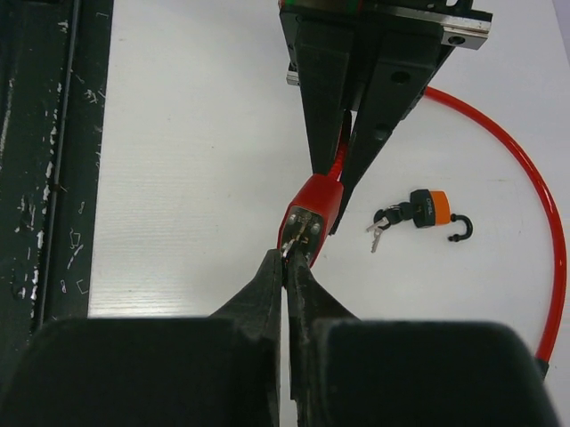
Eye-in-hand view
**Is the orange padlock near (427, 213) less than 300 millimetres out from the lens? Reply YES or NO.**
NO

**I'm checking: the point at (535, 40) further than 400 millimetres from the camera? Reply YES or NO.**
YES

**The point at (155, 33) and the point at (327, 130): which is further from the camera?**
The point at (155, 33), I'd say.

**Depth check: is the small silver key near (376, 240) in front of the point at (345, 410) from the camera's point of view? Reply YES or NO.**
NO

**Which is farther out, the point at (191, 143) or the point at (312, 236)?**
the point at (191, 143)

**Quick one: depth of the point at (260, 197) in millimetres?**
Maybe 389 millimetres.

**Work out how far the small silver key near (376, 240) is from the orange padlock near (427, 213). Give it in millimetres.**
Close to 70 millimetres.

